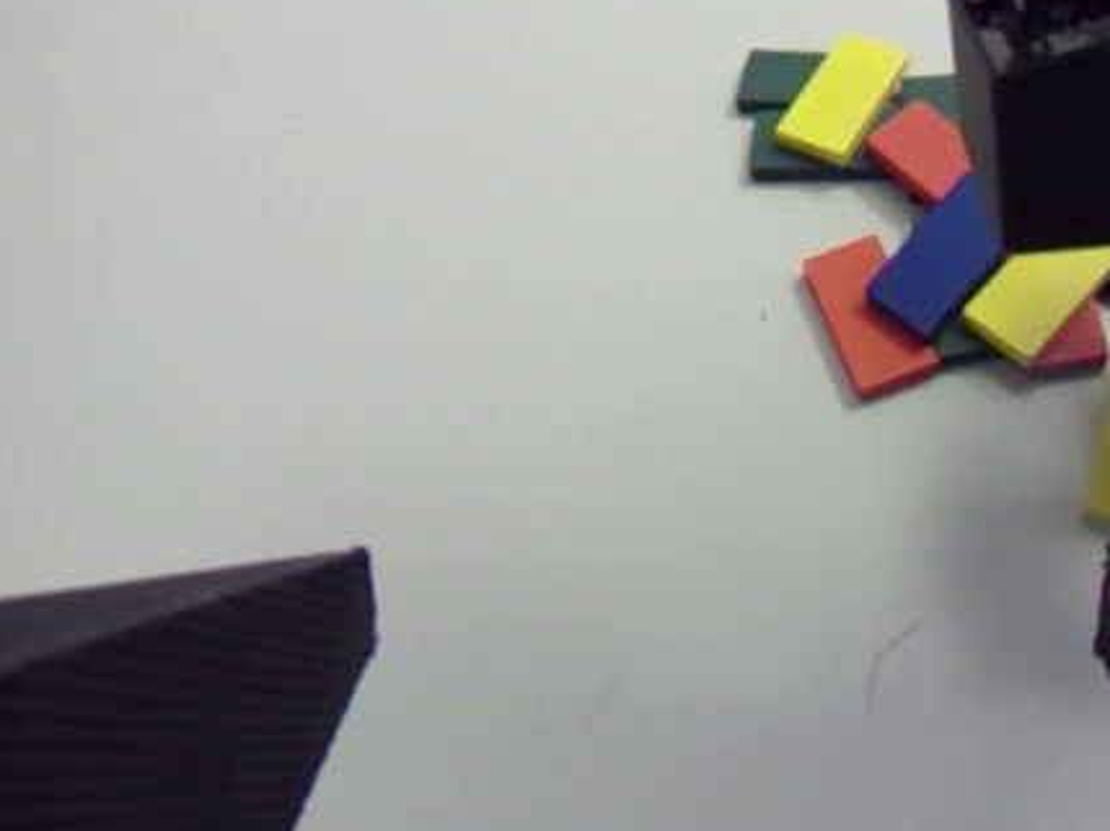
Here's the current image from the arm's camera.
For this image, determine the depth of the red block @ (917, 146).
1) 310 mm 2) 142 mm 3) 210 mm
1
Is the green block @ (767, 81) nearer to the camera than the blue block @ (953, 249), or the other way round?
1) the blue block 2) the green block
1
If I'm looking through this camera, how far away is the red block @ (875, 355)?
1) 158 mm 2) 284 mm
2
